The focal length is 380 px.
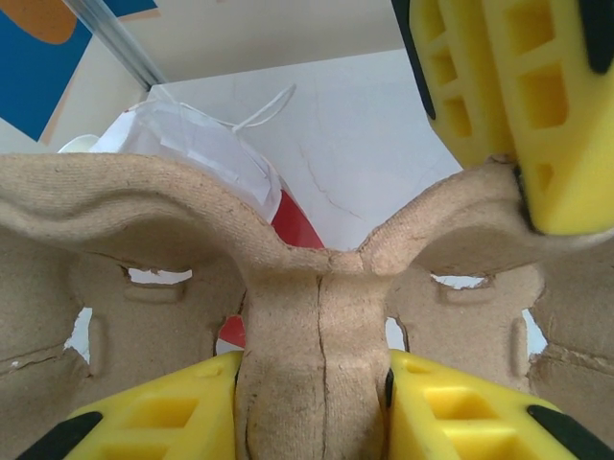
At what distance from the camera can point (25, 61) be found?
1.946 feet

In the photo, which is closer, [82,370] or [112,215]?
[112,215]

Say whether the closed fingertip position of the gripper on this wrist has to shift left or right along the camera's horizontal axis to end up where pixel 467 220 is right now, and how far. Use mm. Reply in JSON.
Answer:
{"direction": "right", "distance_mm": 31}

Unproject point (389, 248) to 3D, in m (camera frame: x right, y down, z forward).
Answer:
(0.015, 0.004, 0.071)

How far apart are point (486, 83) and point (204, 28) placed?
75.1 centimetres

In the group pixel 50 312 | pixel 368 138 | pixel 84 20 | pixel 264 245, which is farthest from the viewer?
pixel 84 20

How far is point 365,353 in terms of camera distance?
0.072 m

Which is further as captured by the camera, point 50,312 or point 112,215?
point 50,312

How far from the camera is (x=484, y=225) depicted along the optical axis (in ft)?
0.251

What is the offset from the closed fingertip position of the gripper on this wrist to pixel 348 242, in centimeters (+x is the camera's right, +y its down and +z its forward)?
(5.3, -1.7, 40.9)

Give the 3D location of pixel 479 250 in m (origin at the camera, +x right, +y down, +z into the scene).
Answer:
(0.040, 0.005, 0.088)

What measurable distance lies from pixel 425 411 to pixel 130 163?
2.70 inches

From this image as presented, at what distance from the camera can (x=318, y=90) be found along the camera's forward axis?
64.3 centimetres

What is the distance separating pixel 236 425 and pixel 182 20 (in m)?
0.787

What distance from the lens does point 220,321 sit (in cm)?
10.0

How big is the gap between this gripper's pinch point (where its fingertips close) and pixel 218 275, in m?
0.034

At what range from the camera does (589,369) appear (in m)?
0.109

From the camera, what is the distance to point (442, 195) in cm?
7.3

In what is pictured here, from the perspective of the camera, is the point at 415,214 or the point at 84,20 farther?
the point at 84,20

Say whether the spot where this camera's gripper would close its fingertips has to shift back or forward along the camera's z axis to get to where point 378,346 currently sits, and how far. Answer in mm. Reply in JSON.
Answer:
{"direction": "back", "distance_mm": 19}

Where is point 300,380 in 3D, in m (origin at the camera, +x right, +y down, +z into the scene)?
(-0.001, 0.028, 0.070)

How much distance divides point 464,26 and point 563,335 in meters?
0.094

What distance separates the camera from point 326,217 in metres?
0.531

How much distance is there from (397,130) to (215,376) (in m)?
0.533

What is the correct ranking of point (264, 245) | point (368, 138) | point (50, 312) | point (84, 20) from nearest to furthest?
1. point (264, 245)
2. point (50, 312)
3. point (368, 138)
4. point (84, 20)

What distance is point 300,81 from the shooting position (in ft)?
2.186
